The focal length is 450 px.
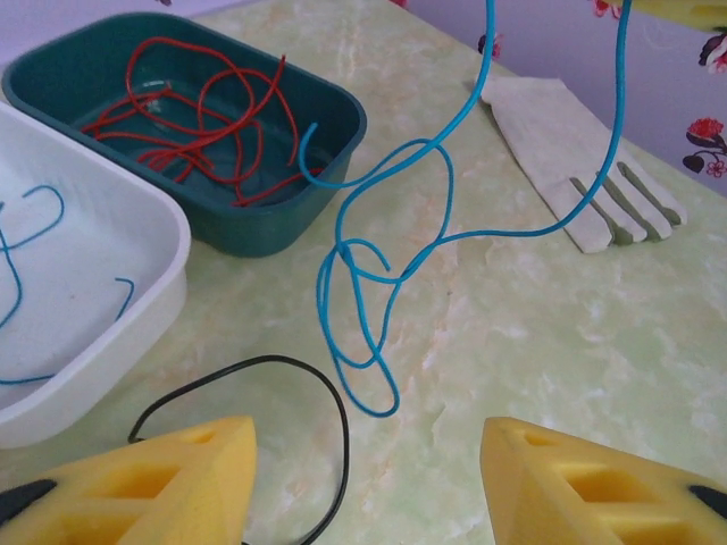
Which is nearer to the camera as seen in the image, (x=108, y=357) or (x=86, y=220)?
(x=108, y=357)

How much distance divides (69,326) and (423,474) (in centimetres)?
23.5

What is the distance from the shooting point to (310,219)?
0.34 m

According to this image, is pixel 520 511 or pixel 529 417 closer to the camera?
pixel 520 511

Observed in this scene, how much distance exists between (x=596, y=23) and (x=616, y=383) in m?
0.44

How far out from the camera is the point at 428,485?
25.8cm

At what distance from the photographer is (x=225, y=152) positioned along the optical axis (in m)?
0.39

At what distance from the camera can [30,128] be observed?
0.29 m

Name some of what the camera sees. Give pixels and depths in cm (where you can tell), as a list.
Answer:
- pale flat sheet (568, 149): 45.9 cm
- blue cable (362, 312)

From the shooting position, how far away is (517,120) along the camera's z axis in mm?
472

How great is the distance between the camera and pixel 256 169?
36.5 centimetres

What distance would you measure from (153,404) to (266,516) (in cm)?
9.0

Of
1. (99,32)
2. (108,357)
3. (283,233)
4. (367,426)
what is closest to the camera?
(108,357)

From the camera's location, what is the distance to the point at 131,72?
0.39 m

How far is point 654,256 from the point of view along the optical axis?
402 mm

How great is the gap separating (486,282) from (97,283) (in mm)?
281

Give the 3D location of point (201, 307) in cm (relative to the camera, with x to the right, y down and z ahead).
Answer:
(-11.0, 2.4, 30.2)

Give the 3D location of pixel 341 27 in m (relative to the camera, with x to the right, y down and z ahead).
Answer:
(-0.028, -0.304, 0.552)
